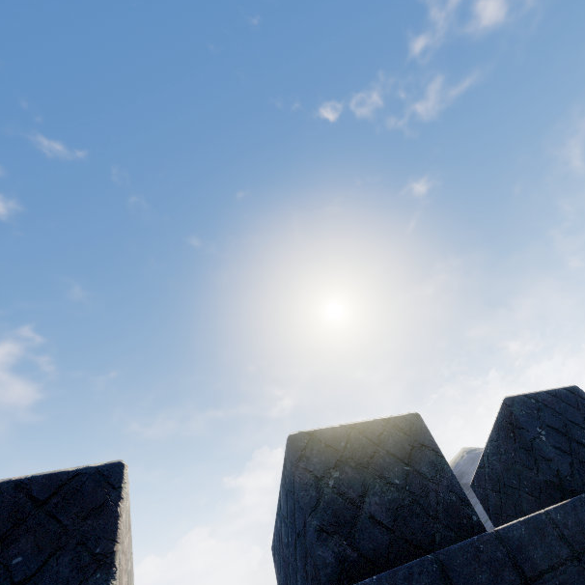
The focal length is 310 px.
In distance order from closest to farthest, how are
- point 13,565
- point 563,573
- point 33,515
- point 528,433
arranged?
point 13,565
point 33,515
point 563,573
point 528,433

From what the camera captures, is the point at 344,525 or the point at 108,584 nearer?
the point at 108,584

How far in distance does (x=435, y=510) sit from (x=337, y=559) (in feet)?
2.88

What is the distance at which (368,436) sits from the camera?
2596 millimetres

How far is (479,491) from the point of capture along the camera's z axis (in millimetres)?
3614

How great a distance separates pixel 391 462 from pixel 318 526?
0.80 metres

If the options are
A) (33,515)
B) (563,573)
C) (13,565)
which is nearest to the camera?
(13,565)

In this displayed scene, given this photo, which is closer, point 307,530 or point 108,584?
point 108,584

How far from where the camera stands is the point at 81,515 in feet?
5.82

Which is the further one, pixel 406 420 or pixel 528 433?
pixel 528 433

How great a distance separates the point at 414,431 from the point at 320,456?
965 millimetres

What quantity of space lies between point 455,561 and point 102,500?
2.15m

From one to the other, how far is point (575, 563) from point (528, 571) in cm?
41

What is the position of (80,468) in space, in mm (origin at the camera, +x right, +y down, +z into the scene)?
(-1334, 1123, 1958)

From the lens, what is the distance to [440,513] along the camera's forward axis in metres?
2.26

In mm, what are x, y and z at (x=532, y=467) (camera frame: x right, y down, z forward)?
(2463, 1809, 3073)

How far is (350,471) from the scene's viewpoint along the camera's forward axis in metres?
2.34

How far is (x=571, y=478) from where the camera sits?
109 inches

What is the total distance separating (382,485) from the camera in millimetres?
2319

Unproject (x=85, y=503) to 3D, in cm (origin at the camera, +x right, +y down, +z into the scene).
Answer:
(-122, 125, 182)

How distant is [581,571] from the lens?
1922mm

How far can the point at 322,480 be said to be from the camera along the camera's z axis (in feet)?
7.37

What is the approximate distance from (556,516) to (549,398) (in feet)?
5.82
